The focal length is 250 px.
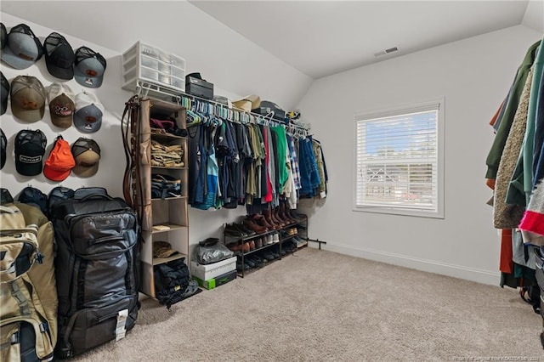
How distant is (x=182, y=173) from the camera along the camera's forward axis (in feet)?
7.54

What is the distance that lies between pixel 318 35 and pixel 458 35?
1.49 m

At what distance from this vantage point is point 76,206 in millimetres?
1699

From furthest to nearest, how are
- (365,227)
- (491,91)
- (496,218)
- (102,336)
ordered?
(365,227)
(491,91)
(102,336)
(496,218)

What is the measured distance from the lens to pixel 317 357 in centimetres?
157

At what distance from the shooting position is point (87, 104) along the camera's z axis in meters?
1.96

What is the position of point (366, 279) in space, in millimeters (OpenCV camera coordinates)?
(1029, 1066, 2764)

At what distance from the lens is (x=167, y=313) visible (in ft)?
6.69

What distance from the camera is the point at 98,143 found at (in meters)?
2.10

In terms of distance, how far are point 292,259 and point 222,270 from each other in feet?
3.59

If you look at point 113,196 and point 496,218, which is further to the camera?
point 113,196

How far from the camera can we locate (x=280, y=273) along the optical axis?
9.51ft

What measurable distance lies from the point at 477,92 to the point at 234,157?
8.75ft

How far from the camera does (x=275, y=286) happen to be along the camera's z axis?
2.54 metres

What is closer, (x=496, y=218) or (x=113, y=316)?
(x=496, y=218)

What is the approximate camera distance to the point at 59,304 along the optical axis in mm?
1578

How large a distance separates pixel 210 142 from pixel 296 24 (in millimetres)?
1441

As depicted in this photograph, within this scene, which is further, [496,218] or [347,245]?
[347,245]

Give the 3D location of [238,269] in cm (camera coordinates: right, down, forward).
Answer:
(-38, 101, 288)

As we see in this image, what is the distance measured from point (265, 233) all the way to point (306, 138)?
1.46 meters

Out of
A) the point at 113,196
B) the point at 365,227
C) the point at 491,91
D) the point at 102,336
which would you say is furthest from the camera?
the point at 365,227

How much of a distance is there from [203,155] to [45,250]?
1.29 meters

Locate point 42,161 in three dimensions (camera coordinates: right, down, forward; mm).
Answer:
(-1635, -142, 1810)
